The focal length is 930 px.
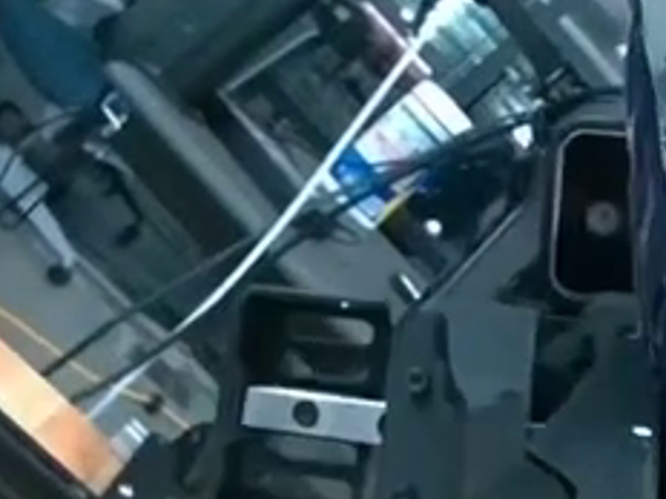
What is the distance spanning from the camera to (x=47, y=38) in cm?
307.3

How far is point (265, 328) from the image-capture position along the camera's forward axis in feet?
0.755

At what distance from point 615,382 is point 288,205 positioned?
861 millimetres

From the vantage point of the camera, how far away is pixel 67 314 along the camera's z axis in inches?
119.76

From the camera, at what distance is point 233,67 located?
0.973m

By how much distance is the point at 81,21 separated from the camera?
124.84 inches

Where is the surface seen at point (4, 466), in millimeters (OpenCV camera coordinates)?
(-173, 118, 565)

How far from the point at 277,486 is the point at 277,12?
784mm

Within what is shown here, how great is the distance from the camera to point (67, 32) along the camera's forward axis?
10.191 feet

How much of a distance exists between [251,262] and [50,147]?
243.7 centimetres

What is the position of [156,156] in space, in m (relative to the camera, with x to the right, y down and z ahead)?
(-0.157, -0.088, 0.927)

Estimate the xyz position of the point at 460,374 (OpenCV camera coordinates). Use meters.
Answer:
(0.028, 0.027, 0.202)

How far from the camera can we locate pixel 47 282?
3103mm

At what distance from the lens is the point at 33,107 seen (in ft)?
10.715

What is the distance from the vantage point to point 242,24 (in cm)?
96.1

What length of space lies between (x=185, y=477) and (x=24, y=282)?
2.473 metres
